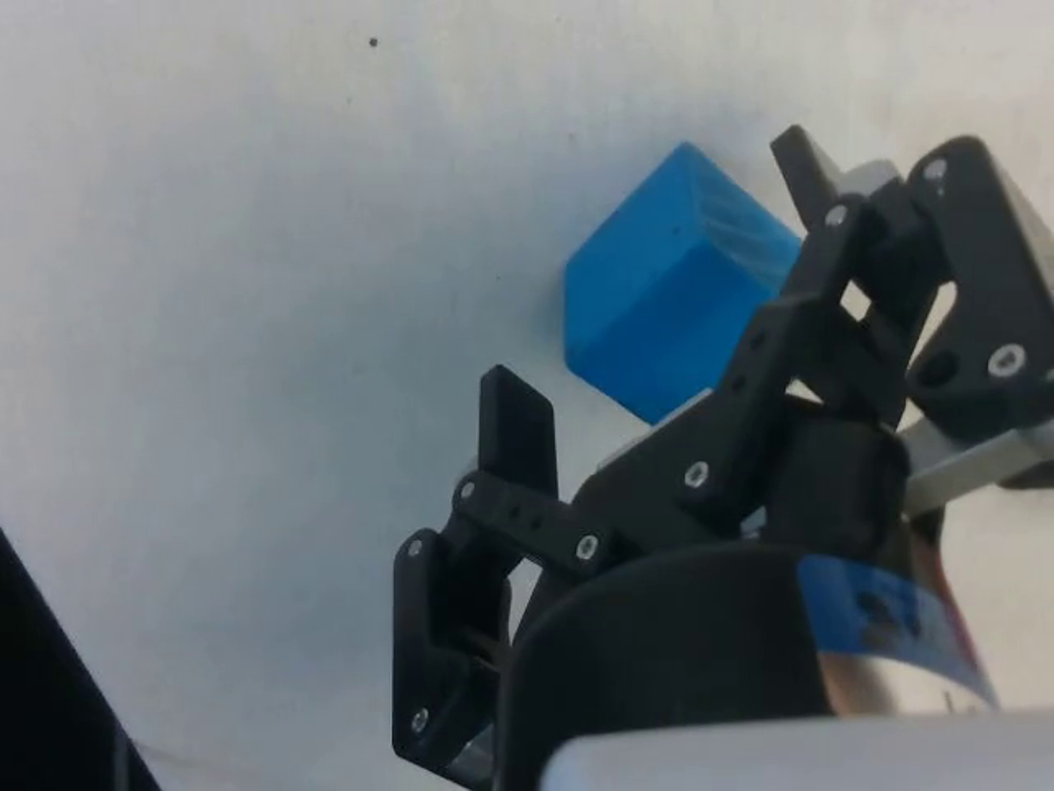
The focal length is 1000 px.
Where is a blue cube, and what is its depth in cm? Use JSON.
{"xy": [664, 287], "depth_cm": 24.0}
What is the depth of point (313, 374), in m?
0.327
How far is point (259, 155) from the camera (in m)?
0.278
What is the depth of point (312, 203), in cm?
28.7
